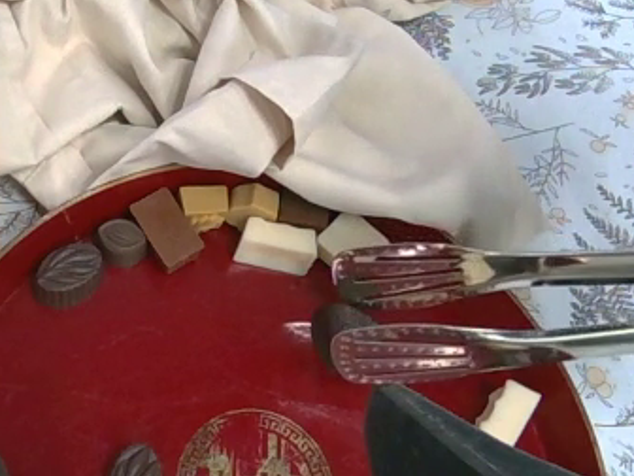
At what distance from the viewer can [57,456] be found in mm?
326

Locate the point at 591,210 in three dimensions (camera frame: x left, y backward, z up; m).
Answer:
(-0.144, -0.477, 0.013)

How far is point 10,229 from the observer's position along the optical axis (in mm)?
368

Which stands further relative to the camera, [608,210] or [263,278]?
[608,210]

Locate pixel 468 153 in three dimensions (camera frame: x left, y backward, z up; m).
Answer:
(-0.069, -0.414, 0.039)

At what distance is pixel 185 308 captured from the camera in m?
0.374

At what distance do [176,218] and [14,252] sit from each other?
7.7cm

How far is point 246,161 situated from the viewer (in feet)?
1.176

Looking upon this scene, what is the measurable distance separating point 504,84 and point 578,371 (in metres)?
0.171

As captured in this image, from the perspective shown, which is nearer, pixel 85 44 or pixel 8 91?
pixel 8 91

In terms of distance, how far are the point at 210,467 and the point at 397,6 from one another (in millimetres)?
277

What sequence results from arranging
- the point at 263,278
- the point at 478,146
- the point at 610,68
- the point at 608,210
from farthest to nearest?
the point at 610,68
the point at 608,210
the point at 478,146
the point at 263,278

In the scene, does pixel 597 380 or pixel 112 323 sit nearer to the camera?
pixel 112 323

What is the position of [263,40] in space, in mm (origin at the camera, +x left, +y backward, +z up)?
(28, -407, 96)

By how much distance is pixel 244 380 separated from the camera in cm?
36.8

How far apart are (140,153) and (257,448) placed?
0.463ft

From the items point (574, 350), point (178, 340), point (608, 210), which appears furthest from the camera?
point (608, 210)

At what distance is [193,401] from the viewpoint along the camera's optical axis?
0.357 m

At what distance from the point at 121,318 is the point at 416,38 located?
0.812ft

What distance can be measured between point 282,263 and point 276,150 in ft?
0.194

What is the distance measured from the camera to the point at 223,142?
35.4 cm

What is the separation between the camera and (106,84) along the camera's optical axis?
1.277ft

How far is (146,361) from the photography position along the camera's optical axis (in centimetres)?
35.8
